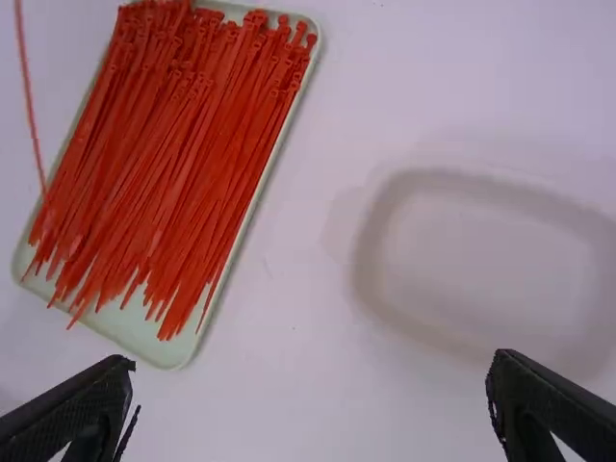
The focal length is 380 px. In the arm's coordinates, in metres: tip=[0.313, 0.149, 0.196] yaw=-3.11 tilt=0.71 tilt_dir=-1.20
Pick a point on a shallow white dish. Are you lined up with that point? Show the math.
Shallow white dish: at (481, 261)
Going straight down, the gripper lands at: (390, 334)
Offset right in the picture ≈ 0.074 m
Offset up in the picture ≈ 0.057 m
Picture right, in the arm's axes = (cos(yaw), sin(yaw)) = (cos(-3.11), sin(-3.11)) = (-1.000, -0.032)
Picture up, in the arm's axes = (-sin(yaw), cos(yaw)) = (0.032, -1.000)
Move = offset right × picture right + offset up × picture up = 0.074 × (-1.000, -0.032) + 0.057 × (0.032, -1.000) = (-0.072, -0.059) m
Target = tip + move = (0.313, 0.149) + (-0.072, -0.059) = (0.241, 0.090) m
Length of the move = √((-0.072)² + (-0.059)²) = 0.093 m
Lined up (within 0.02 m)? 0.093 ≥ 0.02, so no
